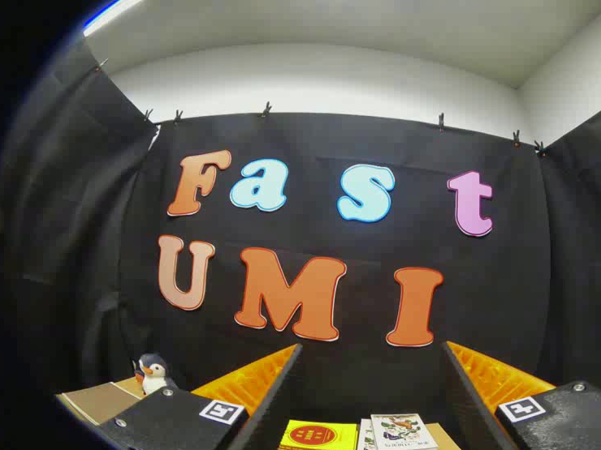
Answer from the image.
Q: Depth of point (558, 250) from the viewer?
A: 62.1 cm.
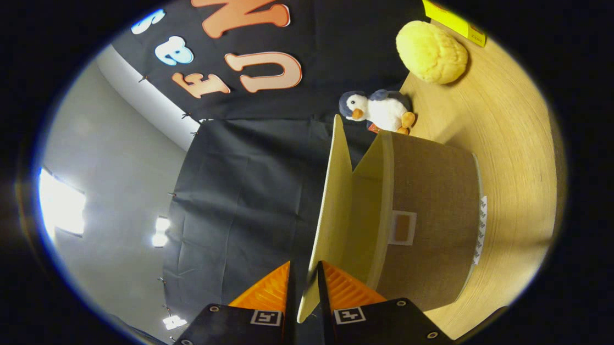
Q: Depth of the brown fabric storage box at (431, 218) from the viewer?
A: 15.7 cm.
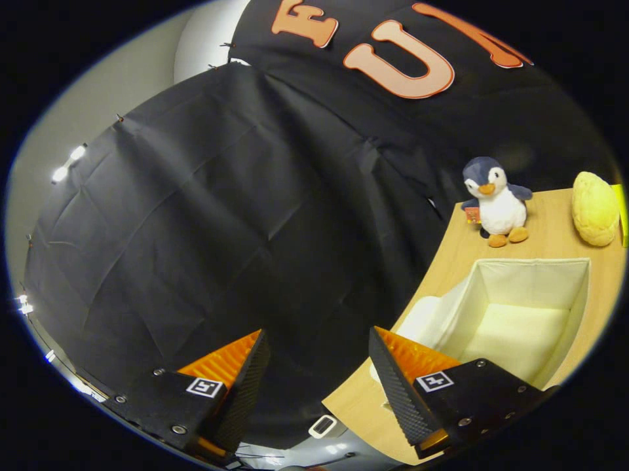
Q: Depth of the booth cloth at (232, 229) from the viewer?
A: 67.2 cm.
